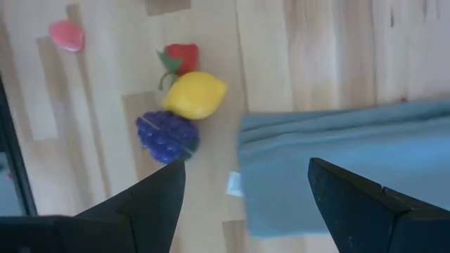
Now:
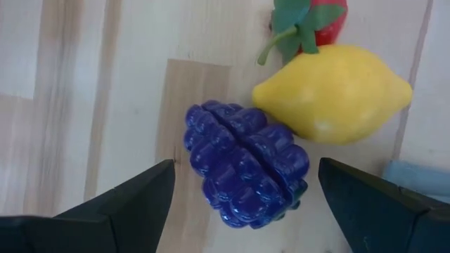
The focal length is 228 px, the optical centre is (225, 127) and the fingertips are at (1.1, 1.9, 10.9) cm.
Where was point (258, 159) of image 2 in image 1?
[166, 135]
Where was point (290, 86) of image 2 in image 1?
[173, 98]
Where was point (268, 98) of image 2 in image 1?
[168, 105]
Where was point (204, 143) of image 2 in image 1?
[145, 135]
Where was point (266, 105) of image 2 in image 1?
[169, 108]
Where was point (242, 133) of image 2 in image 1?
[159, 125]
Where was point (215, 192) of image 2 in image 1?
[154, 152]
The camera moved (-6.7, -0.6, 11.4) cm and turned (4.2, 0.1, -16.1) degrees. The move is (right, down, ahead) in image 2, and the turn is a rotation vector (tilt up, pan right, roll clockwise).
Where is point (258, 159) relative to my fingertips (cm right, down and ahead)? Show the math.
In image 1: (166, 135)
Lens distortion: small
Without the rotation = (166, 135) rotated by (-4.2, -0.1, 16.1) degrees = (163, 135)
Disparity in x = 163 - 258 = -95 px
Pixels from centre = 163 - 225 = -62 px
Depth = (focal length * move right - pixels from centre * move ahead) / disparity = (228 * (-6.7) - (-62) * 11.4) / (-95) = (-1527.6 - (-706.8)) / (-95) = -820.8 / (-95) = 8.6 cm
Right of the camera = (x - centre x) * depth / focal length = (258 - 225) * 8.6 / 228 = 1.2 cm
Down from the camera = (y - centre y) * depth / focal length = (159 - 127) * 8.6 / 228 = 1.2 cm
Offset = (right, down, depth) - fingertips = (1.2, 1.2, 8.6) - (1.1, 1.9, 10.9) = (0.1, -0.7, -2.3) cm
Between the fingers? maybe
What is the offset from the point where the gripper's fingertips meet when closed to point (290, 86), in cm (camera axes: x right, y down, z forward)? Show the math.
In image 1: (173, 98)
Lens distortion: small
Without the rotation = (173, 98) rotated by (-4.2, -0.1, 16.1) degrees = (181, 101)
Disparity in x = 181 - 290 = -109 px
Pixels from centre = 181 - 225 = -44 px
Depth = (focal length * move right - pixels from centre * move ahead) / disparity = (228 * (-6.7) - (-44) * 11.4) / (-109) = (-1527.6 - (-501.6)) / (-109) = -1026 / (-109) = 9.4 cm
Right of the camera = (x - centre x) * depth / focal length = (290 - 225) * 9.4 / 228 = 2.7 cm
Down from the camera = (y - centre y) * depth / focal length = (86 - 127) * 9.4 / 228 = -1.7 cm
Offset = (right, down, depth) - fingertips = (2.7, -1.7, 9.4) - (1.1, 1.9, 10.9) = (1.6, -3.6, -1.5) cm
Between the fingers? no
